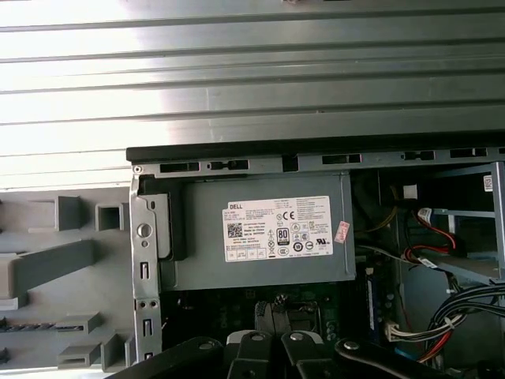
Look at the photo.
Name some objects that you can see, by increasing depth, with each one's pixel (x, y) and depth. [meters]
- grey power supply unit: [205, 266]; 0.222 m
- black cable bundle: [460, 303]; 0.311 m
- red cable: [435, 349]; 0.314 m
- red cable: [408, 252]; 0.338 m
- green circuit board: [216, 313]; 0.360 m

